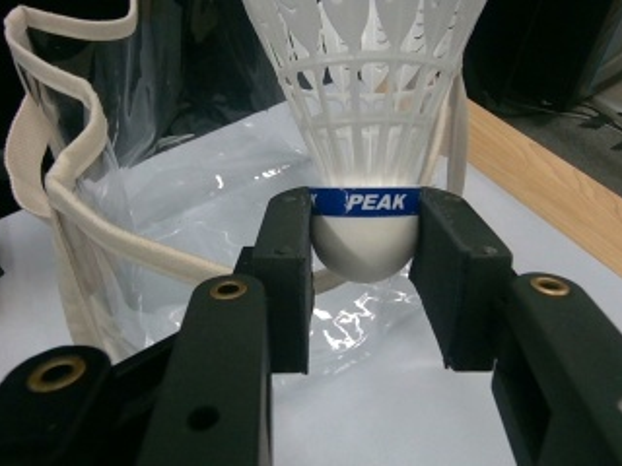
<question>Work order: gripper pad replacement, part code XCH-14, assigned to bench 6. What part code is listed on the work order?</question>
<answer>The part code listed is XCH-14.</answer>
<question>Tell me the distance between the camera and the white plastic shuttlecock at (364, 146).</question>
<answer>About 9.8 cm.</answer>
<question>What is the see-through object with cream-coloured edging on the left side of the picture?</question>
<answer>It looks like a clear plastic bag with cream fabric trim.</answer>
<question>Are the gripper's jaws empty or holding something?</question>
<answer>Holding something</answer>
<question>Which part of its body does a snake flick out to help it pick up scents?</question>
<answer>A snake flicks out its forked tongue to help it pick up scents.</answer>
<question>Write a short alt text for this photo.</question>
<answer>A black robotic gripper holds a white shuttlecock above a clear plastic bag with cream trim on a white surface.</answer>
